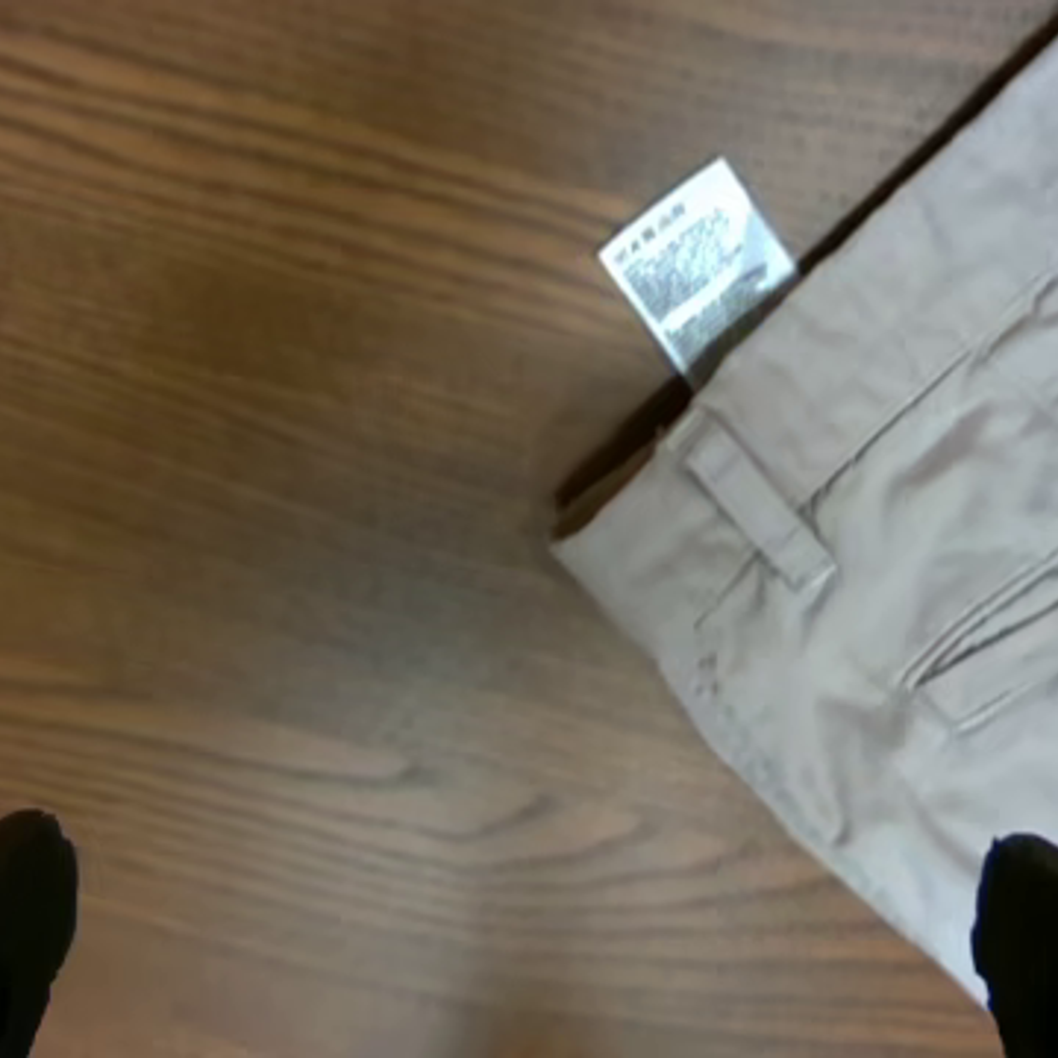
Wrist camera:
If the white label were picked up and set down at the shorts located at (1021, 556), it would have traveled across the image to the right.
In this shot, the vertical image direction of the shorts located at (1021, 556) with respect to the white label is down.
